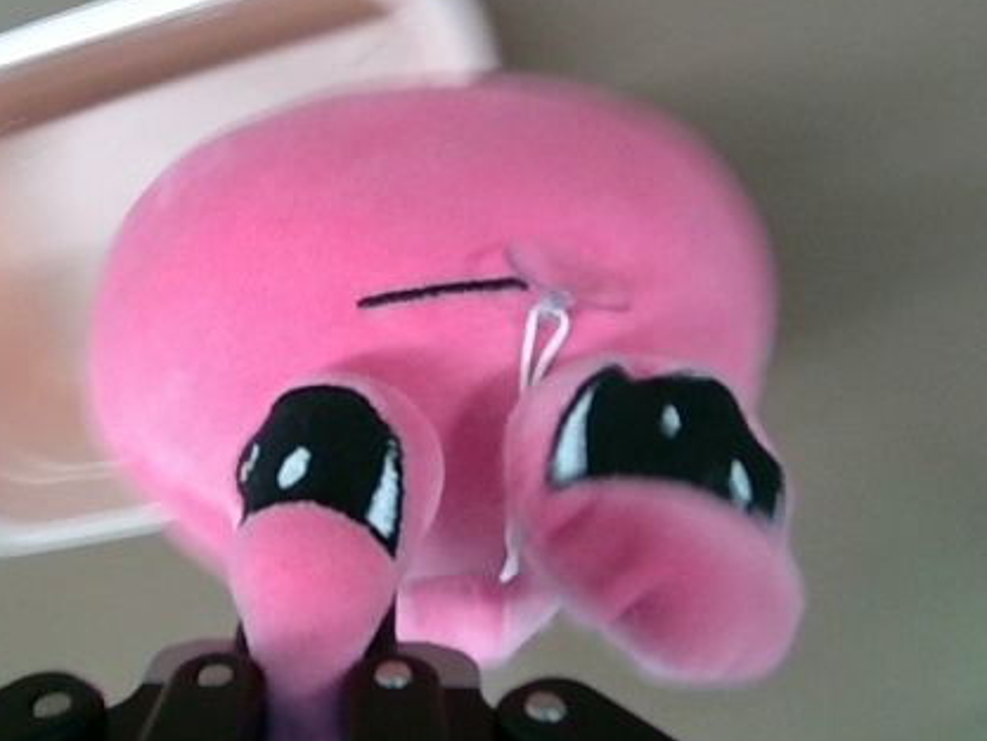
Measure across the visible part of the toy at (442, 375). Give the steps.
Physical span ≈ 14.1 cm
Endpoints: (361, 92), (520, 645)
Apparent span = √((520 − 361)² + (645 − 92)²) = 575 px
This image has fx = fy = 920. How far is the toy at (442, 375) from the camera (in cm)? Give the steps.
Distance = focal length × physical span ÷ apparent span = 920 × 14.1 ÷ 575 = 22.6 cm
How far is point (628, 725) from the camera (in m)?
0.107
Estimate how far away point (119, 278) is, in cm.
23.4
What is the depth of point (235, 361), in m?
0.215
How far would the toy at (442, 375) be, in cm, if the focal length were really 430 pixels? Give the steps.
Distance = focal length × physical span ÷ apparent span = 430 × 14.1 ÷ 575 = 10.5 cm
